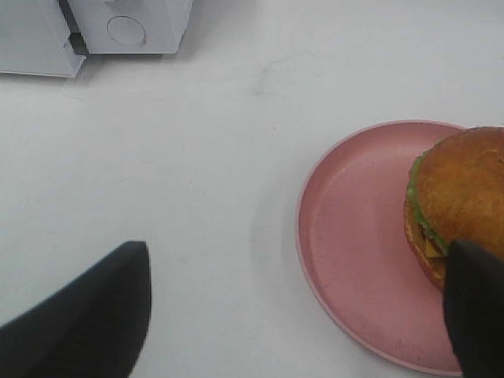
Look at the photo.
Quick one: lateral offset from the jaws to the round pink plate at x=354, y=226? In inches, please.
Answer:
For the round pink plate at x=354, y=226: 1.9 in right.
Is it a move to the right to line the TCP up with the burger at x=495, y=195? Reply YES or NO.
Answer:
YES
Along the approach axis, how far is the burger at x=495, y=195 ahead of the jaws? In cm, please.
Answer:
16.4 cm ahead.
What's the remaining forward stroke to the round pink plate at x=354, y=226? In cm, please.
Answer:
Still 24.0 cm.
